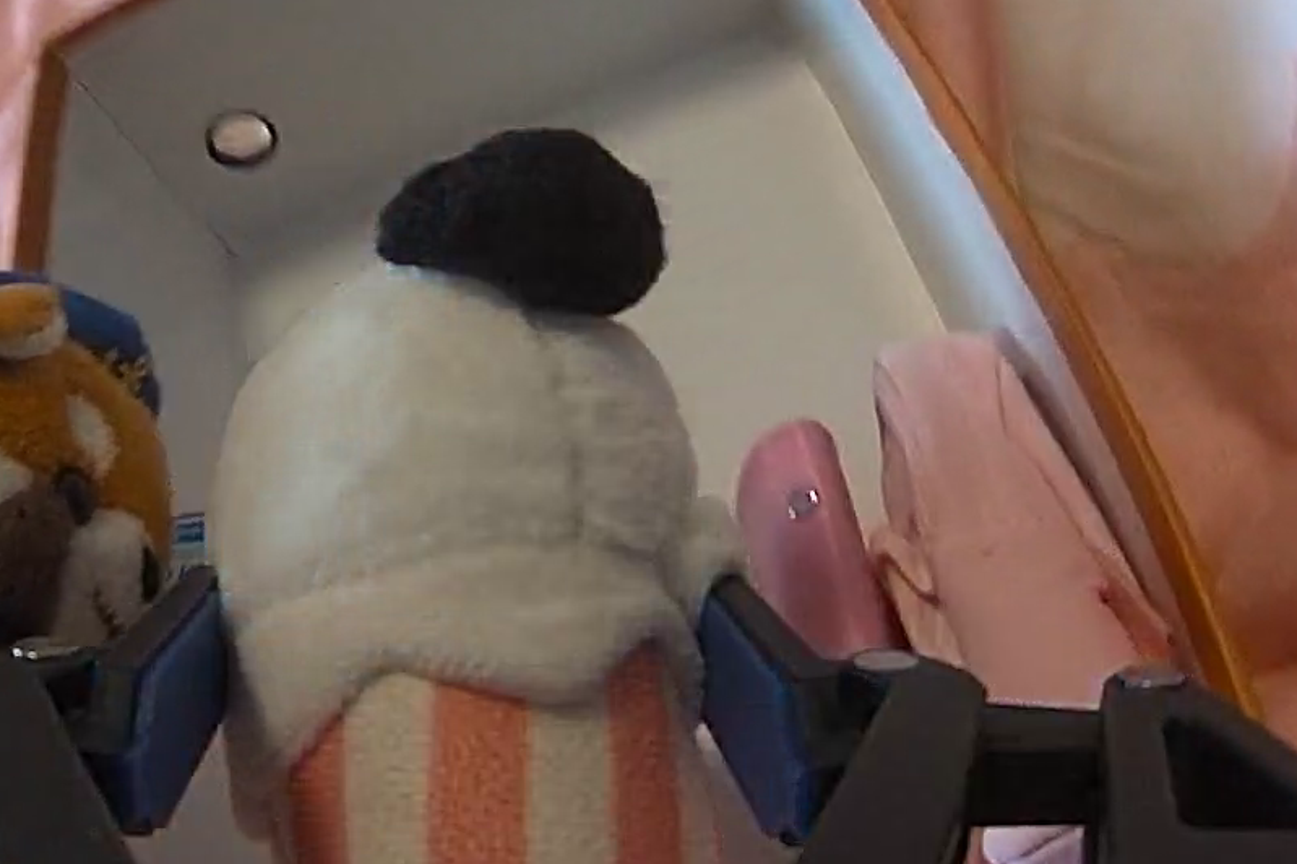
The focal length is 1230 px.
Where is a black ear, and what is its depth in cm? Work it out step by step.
Pixel: (539, 218)
Opposite edges: (504, 294), (560, 130)
Apparent span = sqrt((560 - 504)**2 + (294 - 130)**2) = 173 px
Physical span ~ 2.0 cm
Depth = focal length * physical span / apparent span = 1230 * 2.0 / 173 = 14.2 cm
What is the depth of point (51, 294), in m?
0.173
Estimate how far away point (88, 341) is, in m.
0.183
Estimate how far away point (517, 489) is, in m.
0.122
